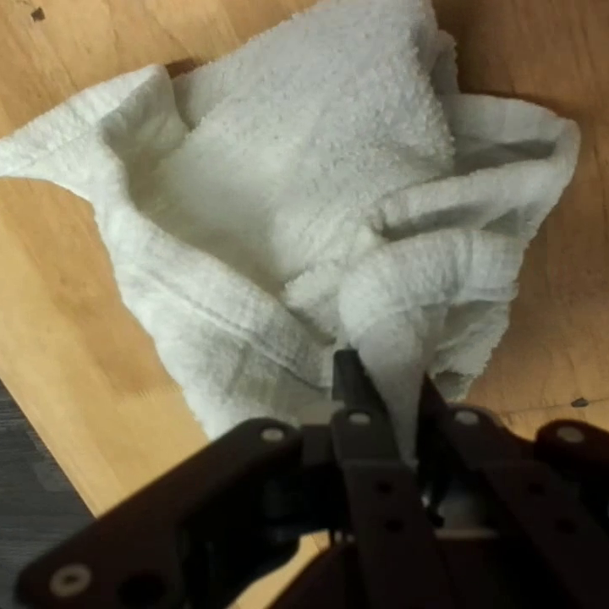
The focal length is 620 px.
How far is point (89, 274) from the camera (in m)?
0.31
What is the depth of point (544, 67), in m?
0.20
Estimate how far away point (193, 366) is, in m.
0.18
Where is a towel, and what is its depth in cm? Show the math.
Position in the image: (305, 144)
Endpoints: (151, 337), (453, 41)
Apparent span = √((453 - 151)² + (337 - 41)²) = 423 px
Actual span ≈ 13.2 cm
Distance from the camera = focal length · actual span / apparent span = 620 · 13.2 / 423 = 19.3 cm
